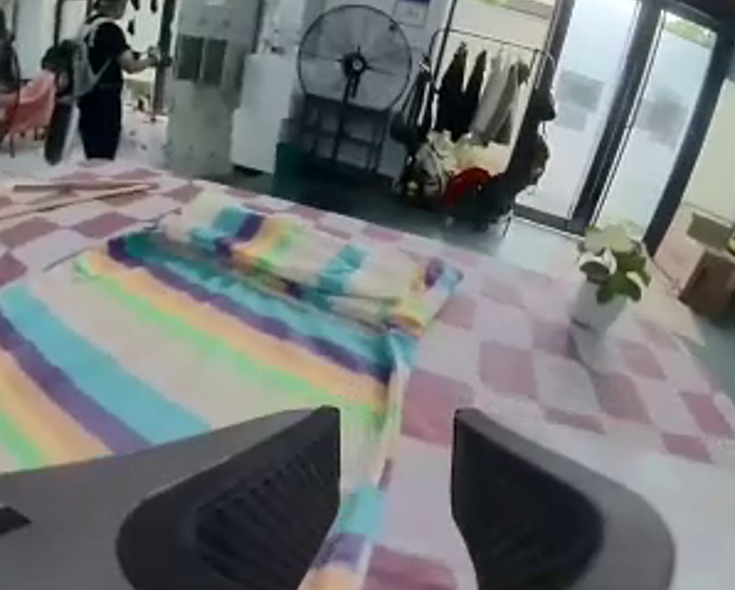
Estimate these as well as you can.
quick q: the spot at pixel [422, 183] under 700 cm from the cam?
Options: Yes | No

Yes

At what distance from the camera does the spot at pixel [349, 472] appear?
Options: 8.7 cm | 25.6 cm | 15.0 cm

25.6 cm

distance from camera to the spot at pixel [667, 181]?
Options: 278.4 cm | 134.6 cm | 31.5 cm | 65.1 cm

278.4 cm

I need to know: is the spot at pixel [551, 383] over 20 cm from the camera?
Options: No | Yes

Yes

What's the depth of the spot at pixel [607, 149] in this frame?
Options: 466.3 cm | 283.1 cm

283.1 cm

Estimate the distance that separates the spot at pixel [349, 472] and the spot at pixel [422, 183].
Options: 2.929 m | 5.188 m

2.929 m

